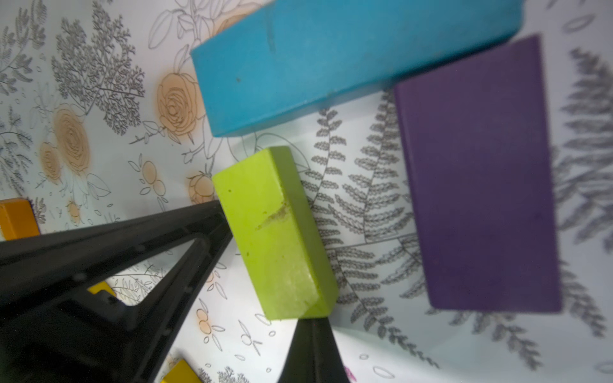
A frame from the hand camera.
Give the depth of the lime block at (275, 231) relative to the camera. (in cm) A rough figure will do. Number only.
8
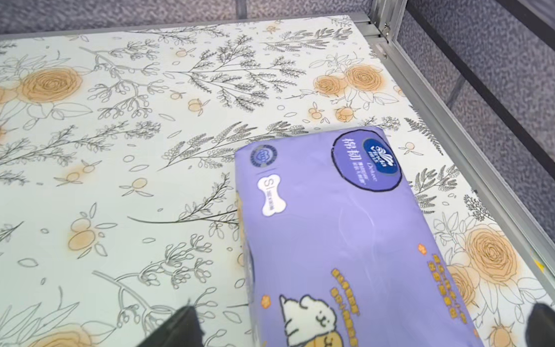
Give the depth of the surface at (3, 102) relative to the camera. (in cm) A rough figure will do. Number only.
30
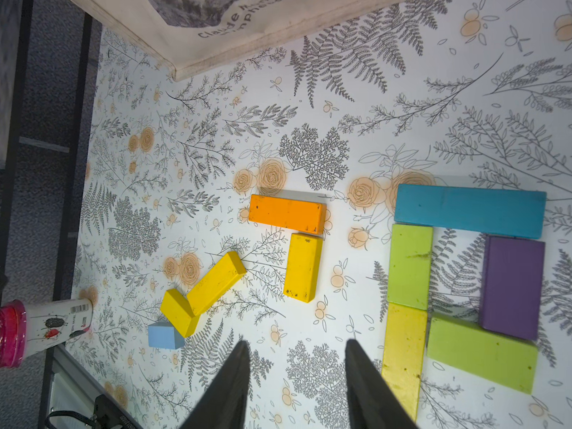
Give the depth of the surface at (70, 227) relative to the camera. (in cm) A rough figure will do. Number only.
54
